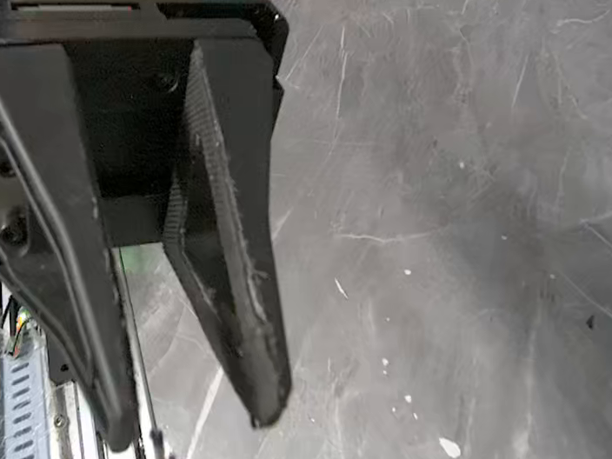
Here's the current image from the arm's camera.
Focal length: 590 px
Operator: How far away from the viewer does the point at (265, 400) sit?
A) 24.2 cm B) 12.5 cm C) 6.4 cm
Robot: B) 12.5 cm
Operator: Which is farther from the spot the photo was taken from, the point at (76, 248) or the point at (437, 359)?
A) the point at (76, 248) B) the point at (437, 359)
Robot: B) the point at (437, 359)
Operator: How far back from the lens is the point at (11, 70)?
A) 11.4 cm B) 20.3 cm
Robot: A) 11.4 cm
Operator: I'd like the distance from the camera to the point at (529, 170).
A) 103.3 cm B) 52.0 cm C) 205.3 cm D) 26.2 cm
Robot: B) 52.0 cm
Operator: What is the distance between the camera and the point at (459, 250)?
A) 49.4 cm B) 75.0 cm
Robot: A) 49.4 cm
